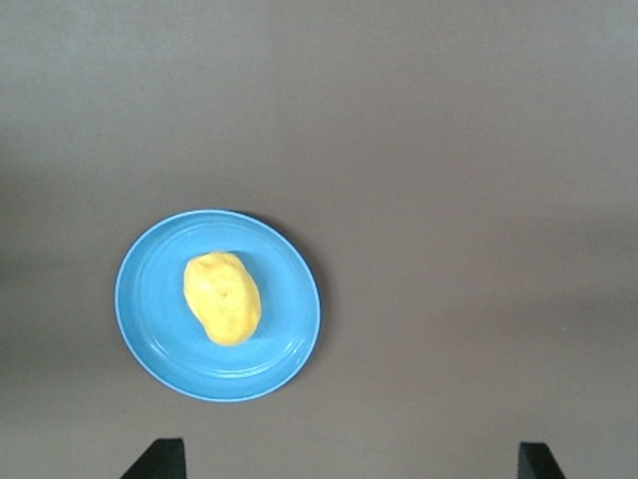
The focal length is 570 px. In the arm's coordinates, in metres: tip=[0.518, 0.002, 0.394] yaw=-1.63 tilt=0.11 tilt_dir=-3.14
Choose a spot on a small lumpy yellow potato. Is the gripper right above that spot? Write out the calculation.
Small lumpy yellow potato: pixel (221, 291)
Where the gripper would land: (376, 217)
Offset right in the image ≈ -0.141 m
Offset up in the image ≈ -0.057 m
Image right, in the arm's axes = (cos(yaw), sin(yaw)) = (cos(-1.63), sin(-1.63)) = (-0.059, -0.998)
Image up, in the arm's axes = (-sin(yaw), cos(yaw)) = (0.998, -0.059)
Move = offset right × image right + offset up × image up = -0.141 × (-0.059, -0.998) + (-0.057) × (0.998, -0.059) = (-0.049, 0.144) m
New position = tip + move = (0.518, 0.002) + (-0.049, 0.144) = (0.469, 0.146) m
Length of the move = √((-0.049)² + 0.144²) = 0.152 m
Lined up (within 0.02 m)? 0.152 ≥ 0.02, so no
